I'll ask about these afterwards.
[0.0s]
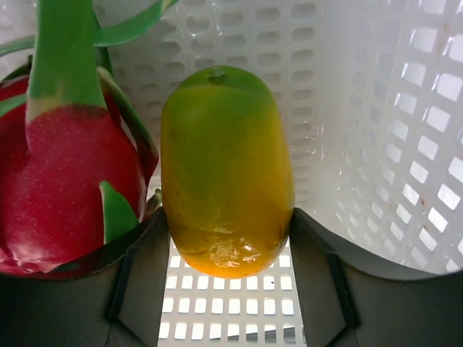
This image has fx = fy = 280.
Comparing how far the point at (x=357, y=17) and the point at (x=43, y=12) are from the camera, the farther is the point at (x=357, y=17).
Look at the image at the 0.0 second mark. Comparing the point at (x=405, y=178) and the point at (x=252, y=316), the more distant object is the point at (x=252, y=316).
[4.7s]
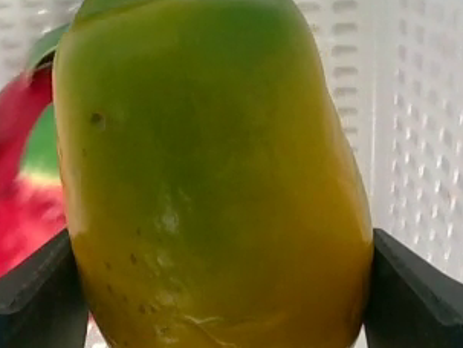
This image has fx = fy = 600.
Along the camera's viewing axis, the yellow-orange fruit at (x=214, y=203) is 10.6 cm out.
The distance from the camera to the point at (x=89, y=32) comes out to 10.9 cm.
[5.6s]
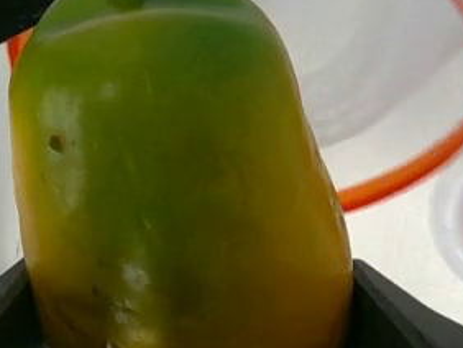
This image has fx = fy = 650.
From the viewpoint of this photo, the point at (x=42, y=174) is 10.8 cm away.
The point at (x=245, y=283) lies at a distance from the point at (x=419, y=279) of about 32.4 cm.
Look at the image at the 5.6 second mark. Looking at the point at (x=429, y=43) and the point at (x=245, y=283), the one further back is the point at (x=429, y=43).
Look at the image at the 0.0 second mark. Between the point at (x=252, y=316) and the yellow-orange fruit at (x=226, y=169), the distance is 9.6 cm.
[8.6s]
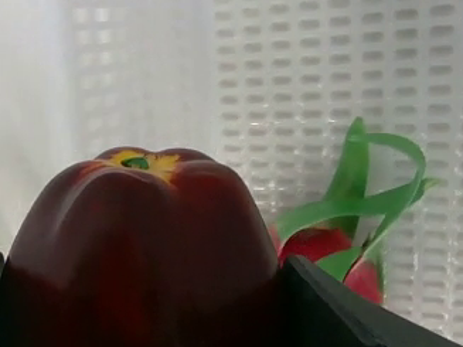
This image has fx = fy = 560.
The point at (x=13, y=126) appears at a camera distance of 39.2 cm.
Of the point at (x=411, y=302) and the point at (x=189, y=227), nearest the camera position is the point at (x=189, y=227).
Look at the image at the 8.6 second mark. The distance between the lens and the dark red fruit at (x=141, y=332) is 10.3 cm.
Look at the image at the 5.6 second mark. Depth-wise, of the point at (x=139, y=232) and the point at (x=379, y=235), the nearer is the point at (x=139, y=232).
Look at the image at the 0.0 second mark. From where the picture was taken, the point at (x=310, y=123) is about 15.2 cm away.
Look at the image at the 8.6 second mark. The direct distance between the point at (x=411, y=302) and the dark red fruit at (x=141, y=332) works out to 24.8 cm.
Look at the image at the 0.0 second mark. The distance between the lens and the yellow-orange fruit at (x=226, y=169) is 10.9 cm.
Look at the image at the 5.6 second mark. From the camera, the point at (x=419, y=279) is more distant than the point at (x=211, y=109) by 30.3 cm.
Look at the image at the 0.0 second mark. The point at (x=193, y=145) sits 10.7 cm from the camera.
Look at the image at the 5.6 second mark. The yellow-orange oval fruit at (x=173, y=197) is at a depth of 10.2 cm.
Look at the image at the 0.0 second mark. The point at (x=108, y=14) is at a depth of 11.6 cm.
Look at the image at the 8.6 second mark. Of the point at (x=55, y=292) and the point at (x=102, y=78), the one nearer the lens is the point at (x=55, y=292).
